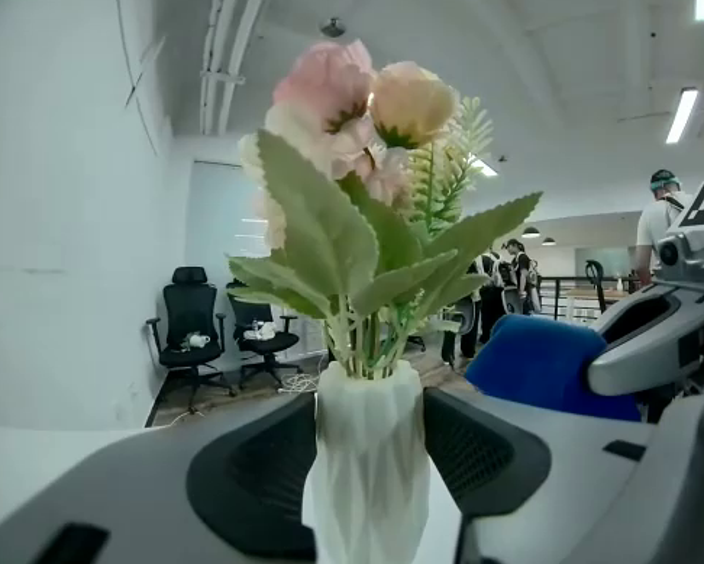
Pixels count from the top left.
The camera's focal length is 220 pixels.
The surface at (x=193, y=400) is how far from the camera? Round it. approximately 150 centimeters
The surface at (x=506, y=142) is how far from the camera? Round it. approximately 321 centimeters
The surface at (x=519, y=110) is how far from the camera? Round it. approximately 248 centimeters
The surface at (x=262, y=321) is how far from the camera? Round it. approximately 232 centimeters
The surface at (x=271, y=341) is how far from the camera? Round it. approximately 208 centimeters
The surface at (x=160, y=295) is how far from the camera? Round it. approximately 179 centimeters
